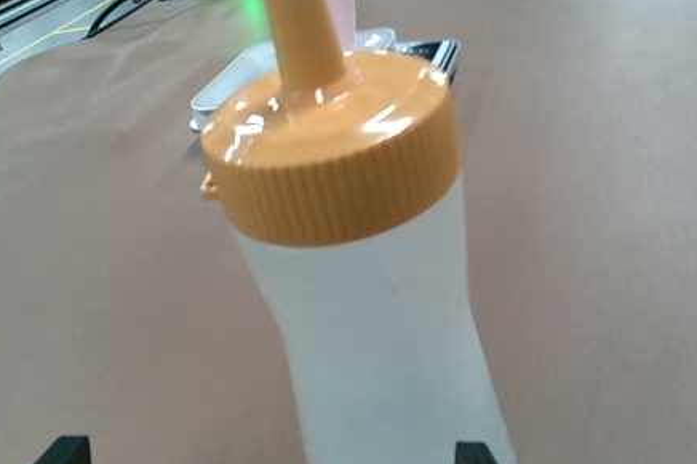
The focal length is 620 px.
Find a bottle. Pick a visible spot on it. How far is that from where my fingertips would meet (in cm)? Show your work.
Where the fingertips would meet: at (278, 453), depth ≈ 16.4 cm
Bottle: at (334, 154), depth ≈ 10.4 cm
Forward = object depth - fingertip depth = 10.4 - 16.4 = -6.0 cm
Right of the fingertips ≈ 1.4 cm
Down from the fingertips ≈ -7.2 cm
Straight-line distance = sqrt(forward^2 + right^2 + down^2) = sqrt((-6.0)^2 + 1.4^2 + (-7.2)^2) = 9.5 cm
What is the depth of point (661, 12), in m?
0.526
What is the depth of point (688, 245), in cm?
29.4
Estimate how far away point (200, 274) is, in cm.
36.8
